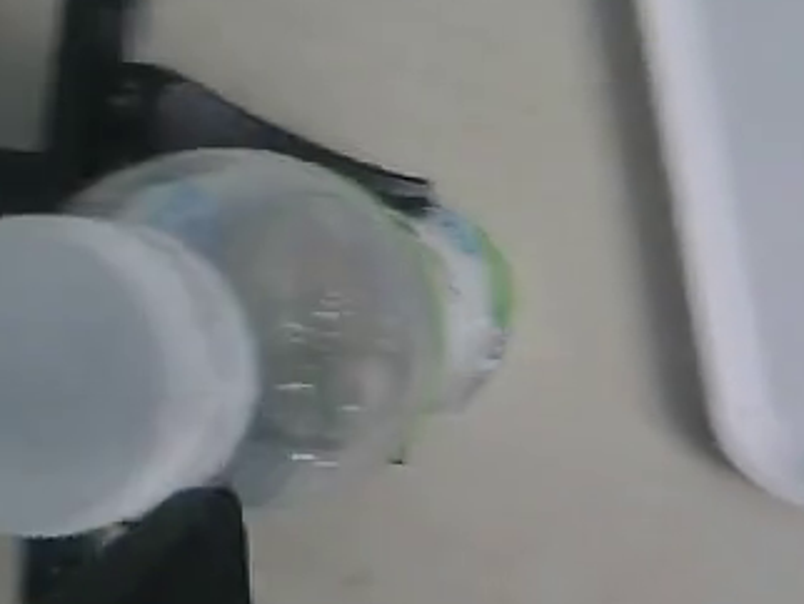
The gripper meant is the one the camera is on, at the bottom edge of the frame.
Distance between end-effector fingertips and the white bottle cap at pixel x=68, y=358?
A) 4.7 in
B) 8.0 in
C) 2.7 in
C
